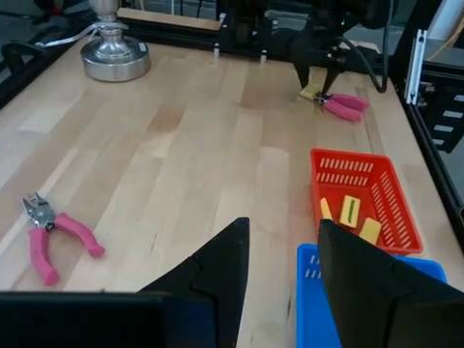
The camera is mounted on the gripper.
### Estimate how much forward motion is left before the fingertips draw even with the little yellow eraser near (324, 208). I need it in m. No need to be exact. Tell me briefly.
0.27m more.

### Please tell me the depth of the pink handle near (67, 223) as seen from the camera. I need it in m. No need to be exact. Tell me briefly.
I'd say 0.36m.

### In which lateral direction, left or right, does the pink handle near (67, 223) sit relative to the gripper? Tell me briefly.
Left!

